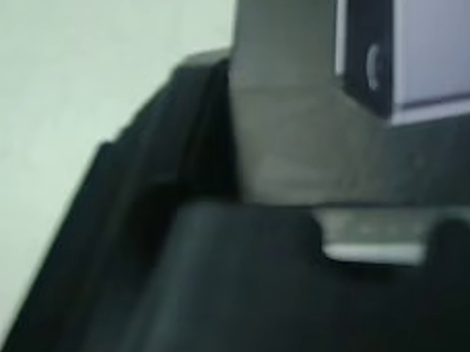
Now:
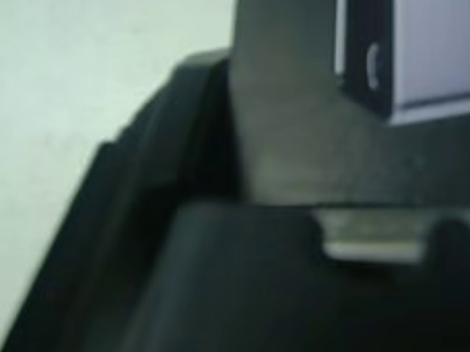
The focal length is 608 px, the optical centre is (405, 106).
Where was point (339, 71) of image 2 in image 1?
moved
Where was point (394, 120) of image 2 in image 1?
moved
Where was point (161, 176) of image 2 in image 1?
on the gripper
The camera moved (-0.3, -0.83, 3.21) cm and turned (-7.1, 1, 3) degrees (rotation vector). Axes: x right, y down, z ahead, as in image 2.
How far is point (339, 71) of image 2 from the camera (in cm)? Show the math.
Match in image 1: it moved, so can't triangulate
Estimated depth: about 9.1 cm
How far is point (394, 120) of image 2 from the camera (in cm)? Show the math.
Match in image 1: it moved, so can't triangulate
Estimated depth: about 8.8 cm
